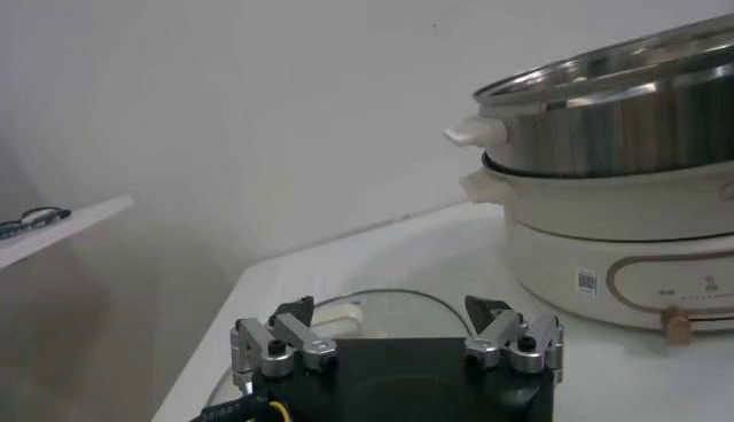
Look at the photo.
Query: How far are the point at (82, 286) and the point at (693, 235) from each other? (in centimeters)
Result: 96.5 cm.
Query: Can you tell how much farther the camera is from the point at (82, 286) than from the point at (498, 120)? (in centimeters)
Result: 41.3 cm.
Query: From this vantage point, how far off is the point at (693, 235)? (in centimeters)
Result: 27.0 cm.
